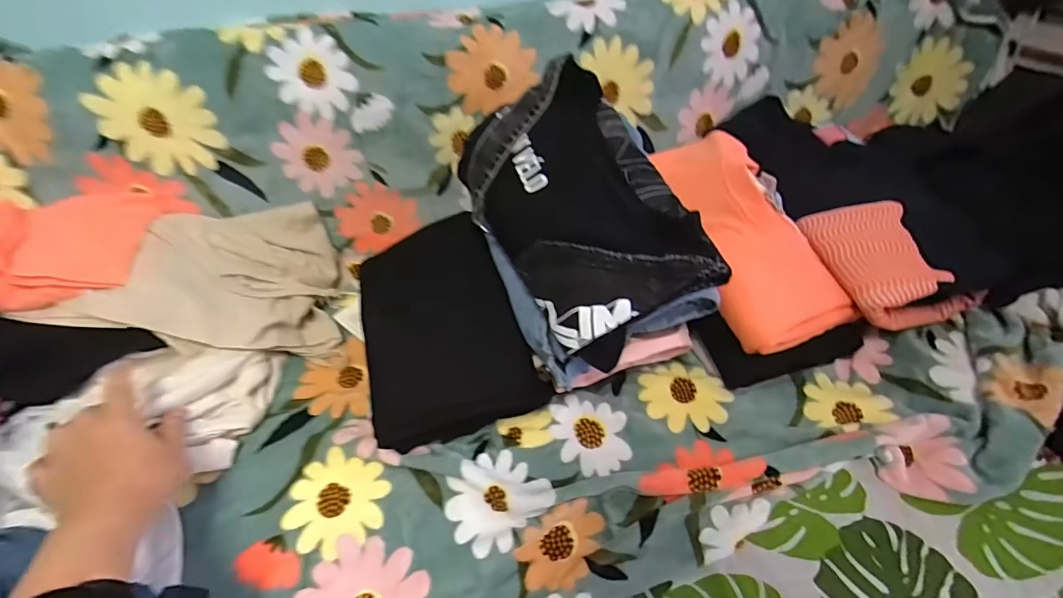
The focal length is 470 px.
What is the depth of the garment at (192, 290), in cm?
57.5
